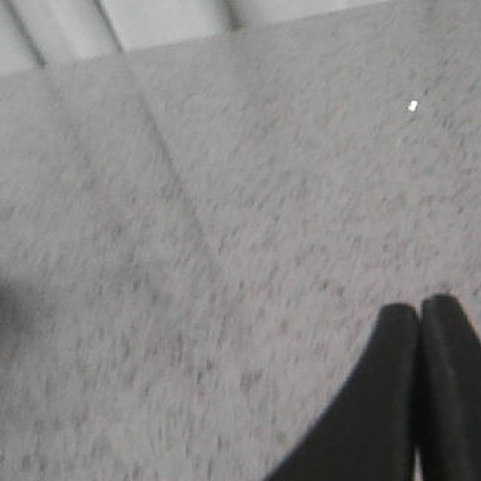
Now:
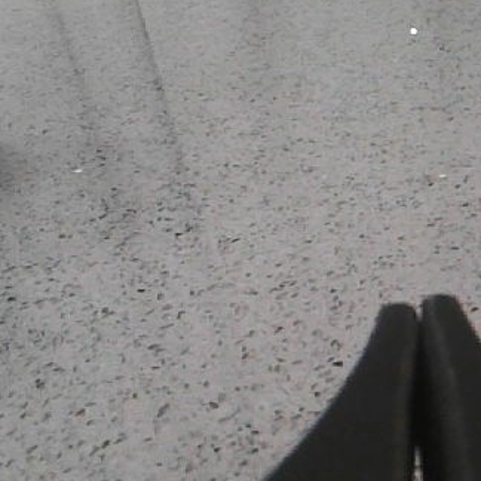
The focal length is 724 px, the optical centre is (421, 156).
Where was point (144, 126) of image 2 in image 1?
[158, 245]
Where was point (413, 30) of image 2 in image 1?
[413, 103]
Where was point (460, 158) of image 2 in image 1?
[475, 253]
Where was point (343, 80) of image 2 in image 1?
[349, 170]
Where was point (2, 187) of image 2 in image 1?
[23, 330]
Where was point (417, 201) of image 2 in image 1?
hidden
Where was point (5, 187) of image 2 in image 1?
[26, 330]
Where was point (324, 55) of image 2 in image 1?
[327, 141]
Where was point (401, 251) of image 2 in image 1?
hidden
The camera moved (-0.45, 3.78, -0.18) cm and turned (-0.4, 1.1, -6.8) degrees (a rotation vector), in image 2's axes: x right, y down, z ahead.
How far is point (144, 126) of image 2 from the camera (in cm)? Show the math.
In image 1: (158, 245)
Lens distortion: small
Without the rotation = (158, 245) rotated by (0.4, -1.1, 6.8) degrees = (134, 208)
Parallax in y = 208 − 126 = 82 px
Pixels from centre = 208 − 156 = 52 px
Depth = (focal length × move down − pixels from centre × move ahead) / parallax = (724 × 3.78 − 52 × (-0.18)) / 82 = (2736.72 − (-9.36)) / 82 = 2746.08 / 82 = 33.5 cm
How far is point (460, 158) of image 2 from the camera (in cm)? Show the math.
In image 1: (475, 253)
Lens distortion: small
Without the rotation = (475, 253) rotated by (0.4, -1.1, 6.8) degrees = (449, 253)
Parallax in y = 253 − 158 = 95 px
Pixels from centre = 253 − 156 = 97 px
Depth = (focal length × move down − pixels from centre × move ahead) / parallax = (724 × 3.78 − 97 × (-0.18)) / 95 = (2736.72 − (-17.46)) / 95 = 2754.18 / 95 = 29.0 cm
